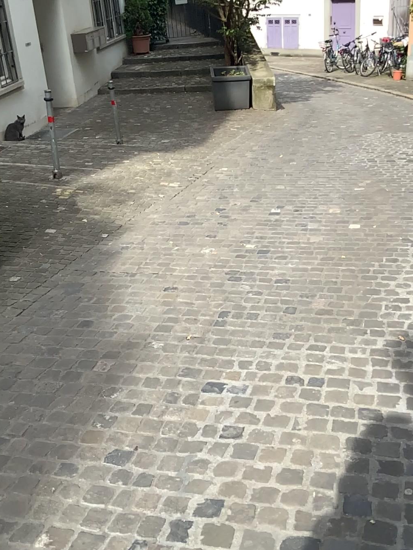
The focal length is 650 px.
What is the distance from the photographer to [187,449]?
243 cm

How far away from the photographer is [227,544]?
1.98 meters

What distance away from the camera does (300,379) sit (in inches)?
111

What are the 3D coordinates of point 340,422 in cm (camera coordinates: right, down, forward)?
(51, 57, 251)

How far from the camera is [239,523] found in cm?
206

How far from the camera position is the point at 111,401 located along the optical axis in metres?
2.79

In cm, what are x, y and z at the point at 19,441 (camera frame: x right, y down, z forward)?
(-72, 64, 256)

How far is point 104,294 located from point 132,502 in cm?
187

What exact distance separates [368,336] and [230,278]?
1.10m

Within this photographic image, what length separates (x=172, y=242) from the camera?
4.71 metres

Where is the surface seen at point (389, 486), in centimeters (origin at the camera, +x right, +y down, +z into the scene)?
(60, 69, 215)

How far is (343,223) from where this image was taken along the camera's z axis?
4810mm

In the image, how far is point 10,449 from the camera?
251 cm

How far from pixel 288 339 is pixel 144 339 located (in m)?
0.72

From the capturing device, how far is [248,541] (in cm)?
198
